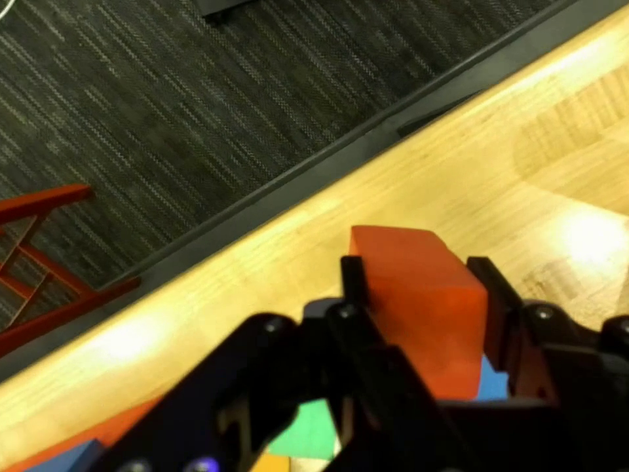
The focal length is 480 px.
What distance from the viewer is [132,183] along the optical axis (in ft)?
4.047

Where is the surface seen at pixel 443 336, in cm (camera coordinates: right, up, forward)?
(3.8, -3.0, 14.0)

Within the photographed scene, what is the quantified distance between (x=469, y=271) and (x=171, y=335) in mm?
205

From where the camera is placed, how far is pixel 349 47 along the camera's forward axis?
3.747 feet

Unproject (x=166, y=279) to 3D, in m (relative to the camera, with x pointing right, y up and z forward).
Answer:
(-0.387, -0.114, 1.277)

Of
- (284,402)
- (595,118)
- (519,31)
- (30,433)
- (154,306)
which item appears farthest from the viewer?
(519,31)

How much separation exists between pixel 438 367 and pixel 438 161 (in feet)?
0.511

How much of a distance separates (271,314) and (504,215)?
0.648ft

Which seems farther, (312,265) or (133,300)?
(133,300)

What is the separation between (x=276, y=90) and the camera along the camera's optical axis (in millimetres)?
1168

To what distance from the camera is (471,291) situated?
0.140m

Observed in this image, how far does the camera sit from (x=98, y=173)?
1.235m

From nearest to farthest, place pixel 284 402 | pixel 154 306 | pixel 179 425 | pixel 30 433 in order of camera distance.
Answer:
pixel 179 425, pixel 284 402, pixel 154 306, pixel 30 433

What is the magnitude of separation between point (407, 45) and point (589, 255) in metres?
0.983

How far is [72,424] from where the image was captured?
316 millimetres

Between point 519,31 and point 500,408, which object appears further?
point 519,31

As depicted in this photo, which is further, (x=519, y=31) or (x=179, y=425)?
(x=519, y=31)

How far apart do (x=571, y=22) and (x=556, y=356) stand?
1.258m

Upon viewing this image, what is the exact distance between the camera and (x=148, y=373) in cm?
30.6

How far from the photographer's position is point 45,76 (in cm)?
119.9

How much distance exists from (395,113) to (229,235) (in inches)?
20.40

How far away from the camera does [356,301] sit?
133 mm

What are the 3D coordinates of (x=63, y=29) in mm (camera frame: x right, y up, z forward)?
(-599, 494, 1174)
